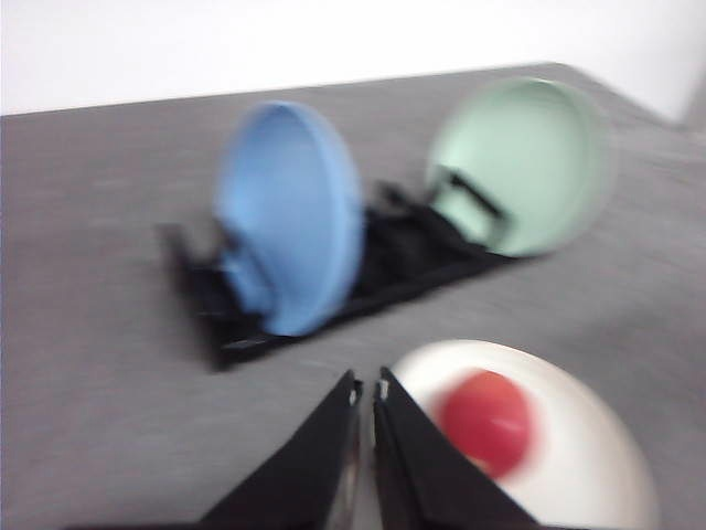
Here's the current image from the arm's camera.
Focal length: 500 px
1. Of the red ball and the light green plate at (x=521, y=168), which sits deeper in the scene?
light green plate
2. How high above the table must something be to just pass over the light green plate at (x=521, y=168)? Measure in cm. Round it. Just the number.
17
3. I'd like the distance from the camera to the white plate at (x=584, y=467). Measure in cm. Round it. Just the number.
41
